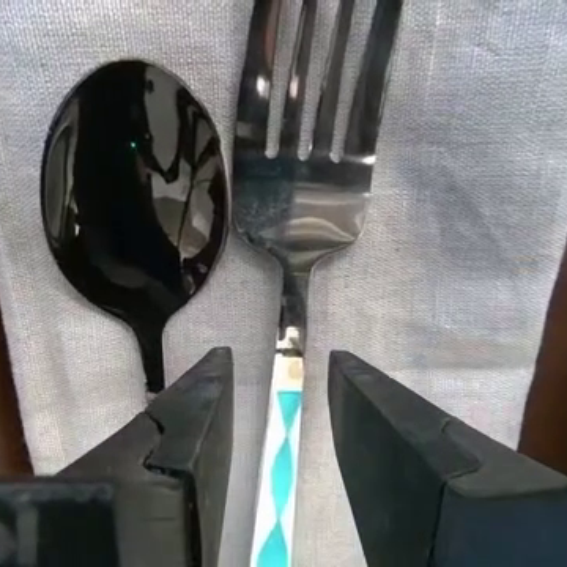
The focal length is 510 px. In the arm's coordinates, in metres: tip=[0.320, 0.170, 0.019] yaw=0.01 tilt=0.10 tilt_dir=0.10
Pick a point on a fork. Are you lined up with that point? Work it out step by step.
Fork: pixel (303, 194)
Spot straight below the gripper: (288, 374)
Error right in the picture ≈ 0.001 m
Error up in the picture ≈ 0.039 m
Picture right, in the arm's axes = (cos(yaw), sin(yaw)) = (cos(0.01), sin(0.01)) = (1.000, 0.010)
Picture up, in the arm's axes = (-sin(yaw), cos(yaw)) = (-0.010, 1.000)
Move = error right × picture right + error up × picture up = 0.001 × (1.000, 0.010) + 0.039 × (-0.010, 1.000) = (0.001, 0.039) m
Goal = tip + move = (0.320, 0.170) + (0.001, 0.039) = (0.321, 0.209) m
Distance to move = √(0.001² + 0.039²) = 0.039 m
Lined up (within 0.02 m)? 0.039 ≥ 0.02, so no
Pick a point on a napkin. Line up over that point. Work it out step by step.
Napkin: pixel (429, 300)
Spot straight below the gripper: (288, 374)
Error right in the picture ≈ 0.031 m
Error up in the picture ≈ 0.015 m
Picture right, in the arm's axes = (cos(yaw), sin(yaw)) = (cos(0.01), sin(0.01)) = (1.000, 0.010)
Picture up, in the arm's axes = (-sin(yaw), cos(yaw)) = (-0.010, 1.000)
Move = error right × picture right + error up × picture up = 0.031 × (1.000, 0.010) + 0.015 × (-0.010, 1.000) = (0.031, 0.015) m
Goal = tip + move = (0.320, 0.170) + (0.031, 0.015) = (0.351, 0.185) m
Distance to move = √(0.031² + 0.015²) = 0.034 m
Lined up already (within 0.02 m)? 0.034 ≥ 0.02, so no
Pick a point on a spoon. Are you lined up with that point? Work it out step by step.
Spoon: pixel (134, 180)
Spot straight below the gripper: (288, 374)
Error right in the picture ≈ -0.030 m
Error up in the picture ≈ 0.042 m
Picture right, in the arm's axes = (cos(yaw), sin(yaw)) = (cos(0.01), sin(0.01)) = (1.000, 0.010)
Picture up, in the arm's axes = (-sin(yaw), cos(yaw)) = (-0.010, 1.000)
Move = error right × picture right + error up × picture up = -0.030 × (1.000, 0.010) + 0.042 × (-0.010, 1.000) = (-0.030, 0.042) m
Goal = tip + move = (0.320, 0.170) + (-0.030, 0.042) = (0.290, 0.212) m
Distance to move = √((-0.030)² + 0.042²) = 0.052 m
Lined up (within 0.02 m)? 0.052 ≥ 0.02, so no
